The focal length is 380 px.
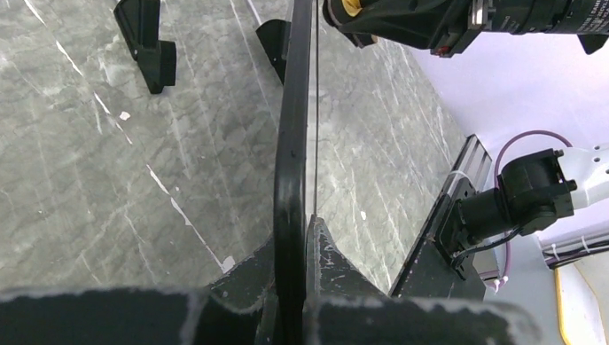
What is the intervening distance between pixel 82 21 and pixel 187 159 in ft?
0.39

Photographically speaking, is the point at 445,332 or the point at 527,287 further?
the point at 527,287

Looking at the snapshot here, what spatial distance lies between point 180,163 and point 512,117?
66.6cm

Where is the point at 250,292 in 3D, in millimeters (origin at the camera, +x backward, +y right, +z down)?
(-77, -11, 24)

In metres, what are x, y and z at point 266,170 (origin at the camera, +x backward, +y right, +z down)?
(-0.336, -0.033, -0.001)

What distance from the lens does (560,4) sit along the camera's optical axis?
252mm

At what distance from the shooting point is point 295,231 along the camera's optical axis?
0.294 ft

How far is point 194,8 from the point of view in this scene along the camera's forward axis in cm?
36.1

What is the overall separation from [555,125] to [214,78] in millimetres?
649

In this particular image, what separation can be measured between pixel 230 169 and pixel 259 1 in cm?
23.4

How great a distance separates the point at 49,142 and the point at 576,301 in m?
0.94

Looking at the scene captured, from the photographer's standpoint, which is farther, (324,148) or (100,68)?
(324,148)

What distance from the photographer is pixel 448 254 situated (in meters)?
0.47

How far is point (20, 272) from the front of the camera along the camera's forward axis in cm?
19.3

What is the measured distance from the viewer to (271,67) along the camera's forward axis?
405 millimetres

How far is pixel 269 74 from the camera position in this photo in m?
0.40

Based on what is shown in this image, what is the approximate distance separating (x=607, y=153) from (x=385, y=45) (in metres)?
0.36

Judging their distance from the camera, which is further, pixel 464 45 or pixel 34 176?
pixel 464 45

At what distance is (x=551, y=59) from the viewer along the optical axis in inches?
25.55

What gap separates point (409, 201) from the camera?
48.2 cm

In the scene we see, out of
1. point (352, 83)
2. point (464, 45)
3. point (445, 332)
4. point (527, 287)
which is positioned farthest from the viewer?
point (527, 287)

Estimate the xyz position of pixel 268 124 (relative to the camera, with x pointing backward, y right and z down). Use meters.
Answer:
(-0.362, -0.034, -0.045)

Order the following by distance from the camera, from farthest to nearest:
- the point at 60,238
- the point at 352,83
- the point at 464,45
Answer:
1. the point at 352,83
2. the point at 464,45
3. the point at 60,238
